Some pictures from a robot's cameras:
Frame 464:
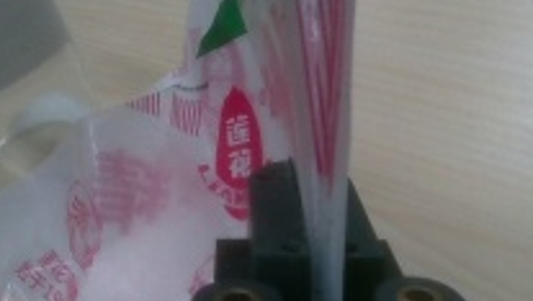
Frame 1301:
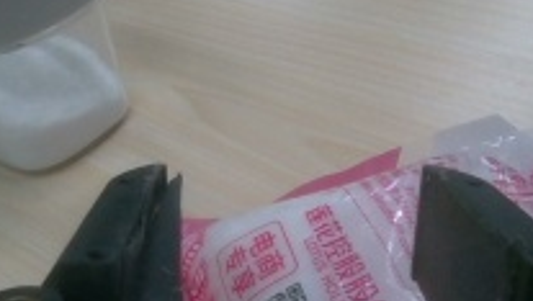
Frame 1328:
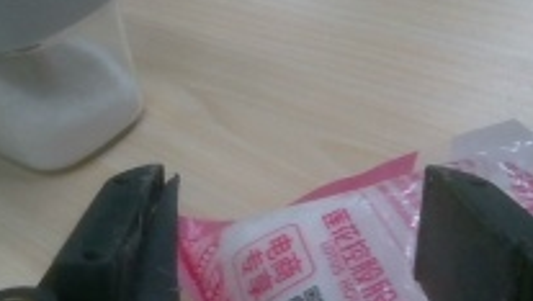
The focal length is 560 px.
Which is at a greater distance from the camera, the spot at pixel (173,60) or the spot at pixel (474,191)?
The spot at pixel (173,60)
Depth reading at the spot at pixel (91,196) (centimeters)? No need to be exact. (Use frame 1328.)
About 25 cm
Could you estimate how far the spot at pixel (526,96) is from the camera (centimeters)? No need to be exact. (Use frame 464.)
About 28 cm
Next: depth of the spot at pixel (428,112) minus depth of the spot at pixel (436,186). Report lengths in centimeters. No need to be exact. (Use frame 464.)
About 4 cm
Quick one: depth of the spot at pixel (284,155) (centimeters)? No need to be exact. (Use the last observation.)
About 26 cm
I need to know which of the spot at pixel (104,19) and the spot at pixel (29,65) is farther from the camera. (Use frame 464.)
The spot at pixel (104,19)
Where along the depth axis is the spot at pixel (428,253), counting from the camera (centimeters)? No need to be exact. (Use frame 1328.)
About 10 cm
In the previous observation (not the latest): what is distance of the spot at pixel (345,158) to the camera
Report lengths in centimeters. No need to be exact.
About 26 cm
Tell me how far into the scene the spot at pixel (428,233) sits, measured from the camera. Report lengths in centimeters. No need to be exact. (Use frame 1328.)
About 10 cm
